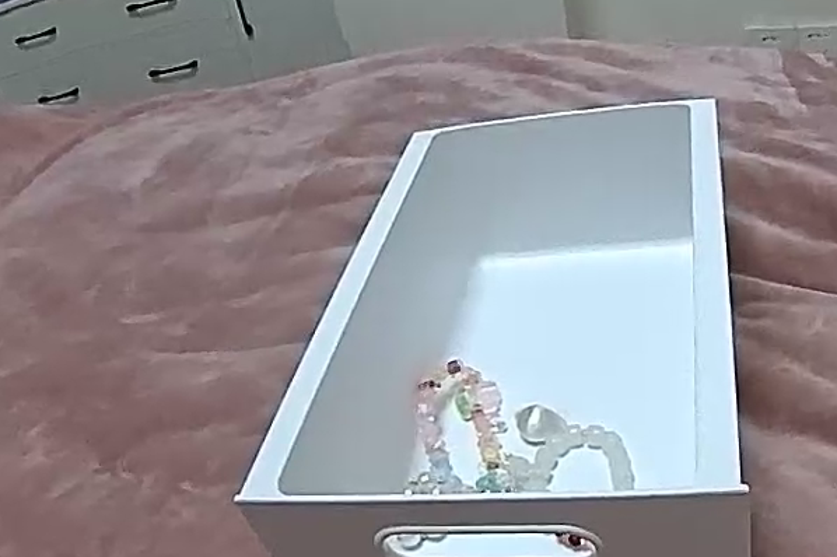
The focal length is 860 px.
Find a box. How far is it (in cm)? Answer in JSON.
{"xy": [549, 251], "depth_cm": 53.8}
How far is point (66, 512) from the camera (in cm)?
45.4
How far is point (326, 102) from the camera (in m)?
0.77
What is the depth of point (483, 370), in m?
0.48
